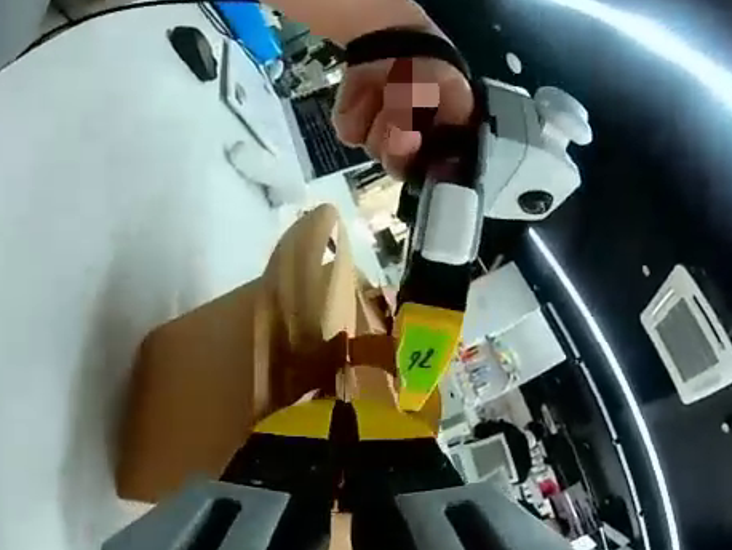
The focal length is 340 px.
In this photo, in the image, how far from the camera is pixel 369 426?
93mm

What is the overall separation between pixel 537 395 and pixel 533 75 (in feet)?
15.618

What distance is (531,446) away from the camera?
2.211 m

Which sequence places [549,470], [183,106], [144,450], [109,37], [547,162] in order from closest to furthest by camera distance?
1. [144,450]
2. [547,162]
3. [109,37]
4. [183,106]
5. [549,470]

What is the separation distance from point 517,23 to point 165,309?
3303 mm

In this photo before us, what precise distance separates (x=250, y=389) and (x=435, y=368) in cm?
7.7

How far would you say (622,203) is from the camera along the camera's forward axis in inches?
85.41

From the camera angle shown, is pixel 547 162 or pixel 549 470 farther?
pixel 549 470

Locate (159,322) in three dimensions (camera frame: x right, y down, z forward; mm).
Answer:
(-123, 31, 173)

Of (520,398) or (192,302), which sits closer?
(192,302)

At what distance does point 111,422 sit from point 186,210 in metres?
0.188

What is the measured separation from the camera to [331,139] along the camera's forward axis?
67.1 centimetres

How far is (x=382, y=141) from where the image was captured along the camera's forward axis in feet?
0.534

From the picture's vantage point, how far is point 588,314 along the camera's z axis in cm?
328.9

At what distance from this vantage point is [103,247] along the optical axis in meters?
0.148

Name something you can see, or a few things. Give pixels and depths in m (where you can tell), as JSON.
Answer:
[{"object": "dark mouse", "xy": [194, 50], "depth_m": 0.334}, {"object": "brown paper box", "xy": [195, 403], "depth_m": 0.109}, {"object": "white table", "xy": [16, 224]}]

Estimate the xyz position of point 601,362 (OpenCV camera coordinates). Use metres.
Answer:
(3.142, 1.231, 3.587)

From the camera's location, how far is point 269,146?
0.531 metres
